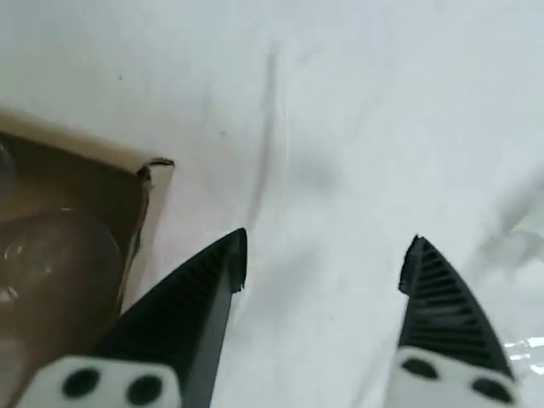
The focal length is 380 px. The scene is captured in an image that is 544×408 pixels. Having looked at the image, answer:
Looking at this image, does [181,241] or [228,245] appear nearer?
[228,245]

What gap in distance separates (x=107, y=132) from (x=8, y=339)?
0.087m

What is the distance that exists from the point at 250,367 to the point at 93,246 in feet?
0.258

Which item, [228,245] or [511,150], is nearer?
[228,245]

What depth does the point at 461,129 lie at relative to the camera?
16.5cm

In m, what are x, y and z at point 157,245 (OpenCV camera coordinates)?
(-0.049, 0.016, 0.154)

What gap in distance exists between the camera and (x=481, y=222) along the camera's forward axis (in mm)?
166

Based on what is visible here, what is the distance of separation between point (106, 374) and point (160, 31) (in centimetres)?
13.0

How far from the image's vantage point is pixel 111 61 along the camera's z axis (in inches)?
5.97

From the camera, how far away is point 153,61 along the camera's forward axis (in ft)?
0.503

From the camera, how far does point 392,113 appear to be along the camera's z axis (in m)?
0.163

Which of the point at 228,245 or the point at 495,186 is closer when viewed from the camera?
the point at 228,245

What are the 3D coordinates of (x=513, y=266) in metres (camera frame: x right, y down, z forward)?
(0.102, 0.027, 0.168)

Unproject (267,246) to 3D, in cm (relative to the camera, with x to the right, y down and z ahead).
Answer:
(-0.5, 1.8, 15.9)

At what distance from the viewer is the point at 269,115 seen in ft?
0.518

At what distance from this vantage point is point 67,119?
0.492ft

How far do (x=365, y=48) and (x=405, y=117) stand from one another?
0.111ft

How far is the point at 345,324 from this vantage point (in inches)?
6.37

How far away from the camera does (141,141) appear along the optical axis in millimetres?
153

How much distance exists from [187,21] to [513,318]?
186mm

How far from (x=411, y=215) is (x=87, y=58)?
14.6cm
